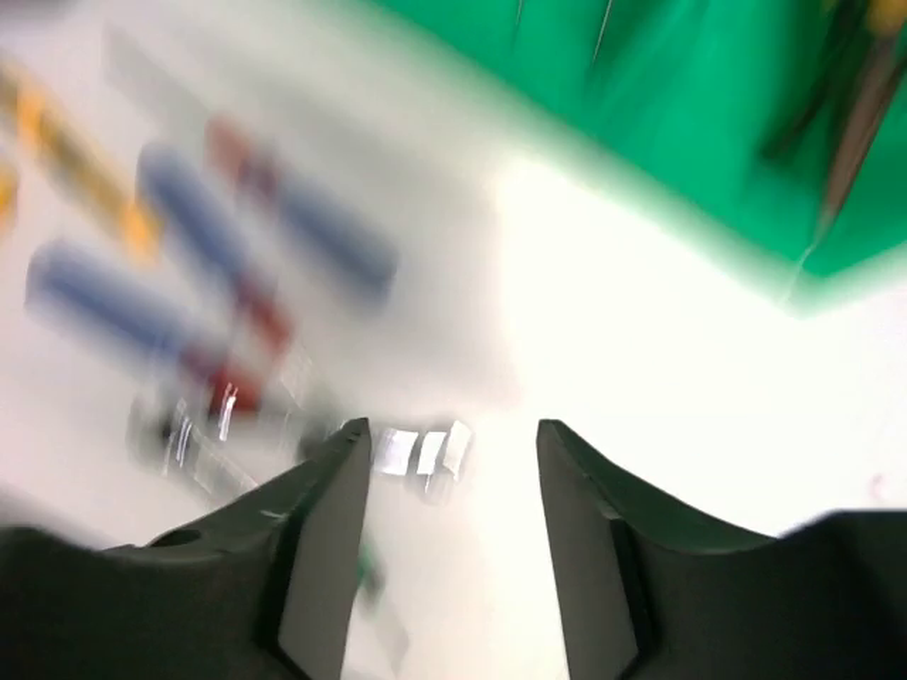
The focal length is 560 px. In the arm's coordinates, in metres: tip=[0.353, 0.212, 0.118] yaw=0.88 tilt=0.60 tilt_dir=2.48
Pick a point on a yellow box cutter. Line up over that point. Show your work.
Yellow box cutter: pixel (30, 109)
Where the gripper would land: (461, 327)
Gap right in the image ≈ -0.195 m
Gap up in the image ≈ 0.104 m
Image right, in the arm's axes = (cos(yaw), sin(yaw)) = (cos(0.88), sin(0.88)) = (0.637, 0.771)
Image up, in the arm's axes = (-sin(yaw), cos(yaw)) = (-0.771, 0.637)
Move = gap right × image right + gap up × image up = -0.195 × (0.637, 0.771) + 0.104 × (-0.771, 0.637) = (-0.204, -0.084) m
Target = tip + move = (0.353, 0.212) + (-0.204, -0.084) = (0.149, 0.128) m
Length of the move = √((-0.204)² + (-0.084)²) = 0.221 m
Already lined up (within 0.02 m)? 0.221 ≥ 0.02, so no
